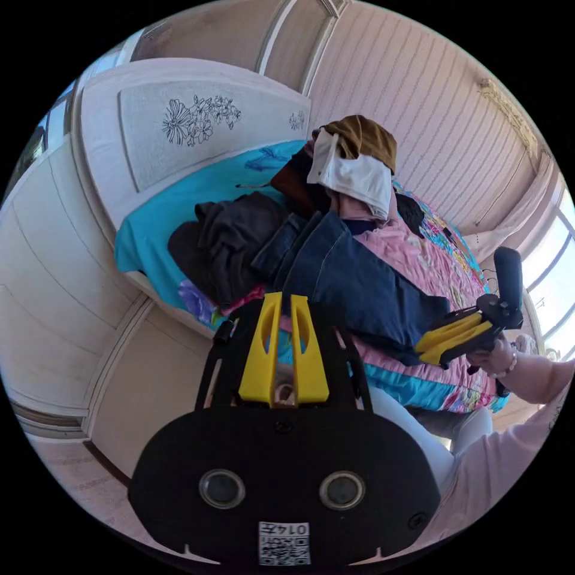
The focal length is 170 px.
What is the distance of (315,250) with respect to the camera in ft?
1.264

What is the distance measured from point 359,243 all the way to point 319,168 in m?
0.246

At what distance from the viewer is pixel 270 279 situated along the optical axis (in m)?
0.356

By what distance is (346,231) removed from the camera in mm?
421

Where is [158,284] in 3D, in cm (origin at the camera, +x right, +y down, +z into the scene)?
(-34.5, -2.4, 35.8)

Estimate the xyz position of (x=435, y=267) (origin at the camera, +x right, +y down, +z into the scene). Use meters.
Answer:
(0.756, -0.137, 0.689)

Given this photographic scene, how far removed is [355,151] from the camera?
331 mm

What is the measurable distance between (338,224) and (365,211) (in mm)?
97

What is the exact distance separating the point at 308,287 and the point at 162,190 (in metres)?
0.636

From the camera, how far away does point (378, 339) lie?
364 millimetres

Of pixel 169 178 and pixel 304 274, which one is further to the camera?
pixel 169 178

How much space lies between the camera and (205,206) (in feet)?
1.189

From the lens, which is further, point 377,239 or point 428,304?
point 377,239

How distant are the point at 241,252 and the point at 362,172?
1.285 ft

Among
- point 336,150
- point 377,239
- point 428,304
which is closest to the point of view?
point 336,150

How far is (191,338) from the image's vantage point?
0.883 meters

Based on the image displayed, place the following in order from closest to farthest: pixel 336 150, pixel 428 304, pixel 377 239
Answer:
1. pixel 336 150
2. pixel 428 304
3. pixel 377 239

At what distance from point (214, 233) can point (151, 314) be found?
0.932 m

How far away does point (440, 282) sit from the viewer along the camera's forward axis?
2.110 feet

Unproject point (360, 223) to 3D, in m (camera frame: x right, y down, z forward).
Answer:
(0.216, -0.216, 0.472)

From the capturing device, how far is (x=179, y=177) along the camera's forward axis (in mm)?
490

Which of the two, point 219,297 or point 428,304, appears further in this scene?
point 428,304

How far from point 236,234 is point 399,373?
0.547 metres
